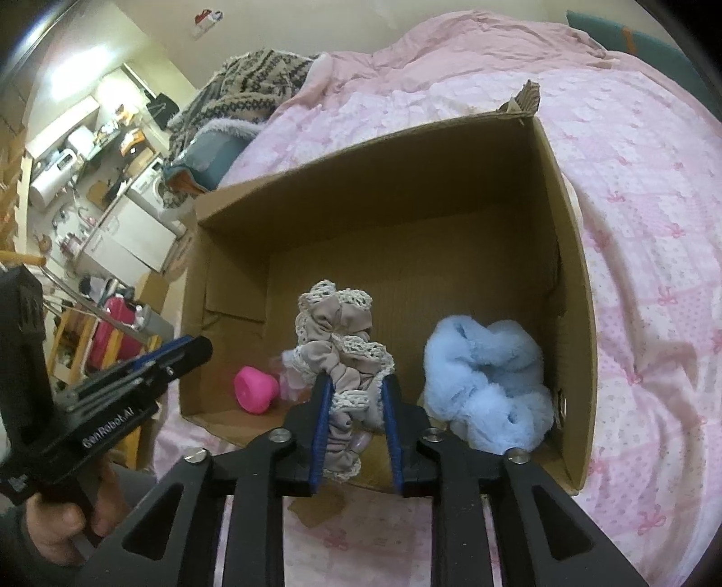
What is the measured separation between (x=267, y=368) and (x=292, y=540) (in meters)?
0.18

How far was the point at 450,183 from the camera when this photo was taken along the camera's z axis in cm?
17.0

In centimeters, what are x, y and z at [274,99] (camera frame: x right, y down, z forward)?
(-23.7, -60.3, 58.6)

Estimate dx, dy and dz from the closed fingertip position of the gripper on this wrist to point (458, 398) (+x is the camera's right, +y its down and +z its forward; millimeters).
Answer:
(52, 9, 7)

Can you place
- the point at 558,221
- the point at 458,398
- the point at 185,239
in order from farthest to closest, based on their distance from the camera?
the point at 185,239, the point at 458,398, the point at 558,221

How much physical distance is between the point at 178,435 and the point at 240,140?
2.182 ft

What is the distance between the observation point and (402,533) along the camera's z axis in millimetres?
157

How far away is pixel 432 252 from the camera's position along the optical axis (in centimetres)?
21.9

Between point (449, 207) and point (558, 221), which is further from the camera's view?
point (449, 207)

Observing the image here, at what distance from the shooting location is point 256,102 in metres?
0.55

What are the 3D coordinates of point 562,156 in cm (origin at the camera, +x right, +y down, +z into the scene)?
(25.8, -19.9, 23.9)

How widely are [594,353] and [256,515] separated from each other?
0.397ft

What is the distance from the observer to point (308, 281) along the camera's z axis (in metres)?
0.28

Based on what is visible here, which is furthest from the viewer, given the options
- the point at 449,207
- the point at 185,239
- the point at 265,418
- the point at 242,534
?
the point at 185,239

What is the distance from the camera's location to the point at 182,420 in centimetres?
31.3

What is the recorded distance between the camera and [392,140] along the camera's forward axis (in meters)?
0.14

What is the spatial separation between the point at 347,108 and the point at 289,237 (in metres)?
0.54

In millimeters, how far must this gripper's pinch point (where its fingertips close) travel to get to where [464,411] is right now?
56

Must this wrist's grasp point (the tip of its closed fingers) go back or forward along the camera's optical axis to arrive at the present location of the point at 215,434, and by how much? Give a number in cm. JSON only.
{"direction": "forward", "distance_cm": 4.0}

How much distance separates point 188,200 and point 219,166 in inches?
11.54

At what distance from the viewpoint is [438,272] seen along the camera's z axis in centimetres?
21.5

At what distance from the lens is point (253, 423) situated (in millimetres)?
206

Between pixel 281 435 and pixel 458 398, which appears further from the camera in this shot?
pixel 458 398

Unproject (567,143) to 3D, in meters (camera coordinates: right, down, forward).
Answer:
(0.287, -0.234, 0.246)

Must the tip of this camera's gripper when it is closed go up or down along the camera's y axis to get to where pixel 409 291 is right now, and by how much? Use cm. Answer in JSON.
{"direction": "up", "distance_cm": 5.5}

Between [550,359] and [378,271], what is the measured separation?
0.16 metres

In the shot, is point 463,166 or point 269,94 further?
point 269,94
